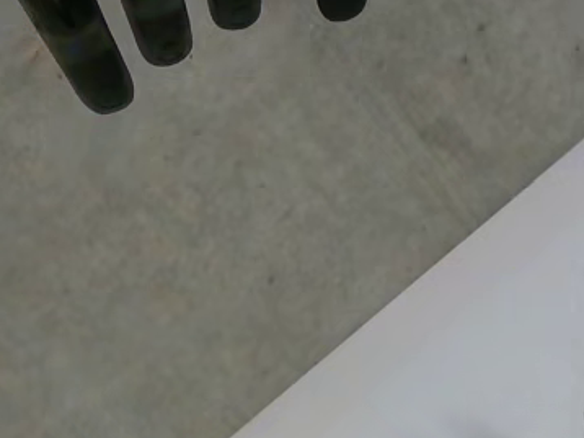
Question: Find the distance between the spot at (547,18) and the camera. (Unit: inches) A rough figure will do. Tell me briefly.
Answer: The spot at (547,18) has a depth from the camera of 27 in.

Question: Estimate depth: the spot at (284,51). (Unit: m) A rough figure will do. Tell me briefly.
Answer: In camera coordinates, the spot at (284,51) has a depth of 0.66 m.

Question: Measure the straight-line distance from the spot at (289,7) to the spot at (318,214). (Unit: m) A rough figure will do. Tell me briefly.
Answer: Between the spot at (289,7) and the spot at (318,214), the distance is 0.21 m.

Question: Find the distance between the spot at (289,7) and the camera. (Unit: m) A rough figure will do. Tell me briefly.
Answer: The distance between the lens and the spot at (289,7) is 0.66 m.

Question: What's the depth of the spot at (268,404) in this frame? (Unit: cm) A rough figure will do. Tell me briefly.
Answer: The spot at (268,404) is at a depth of 67 cm.

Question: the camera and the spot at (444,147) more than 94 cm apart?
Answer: No.

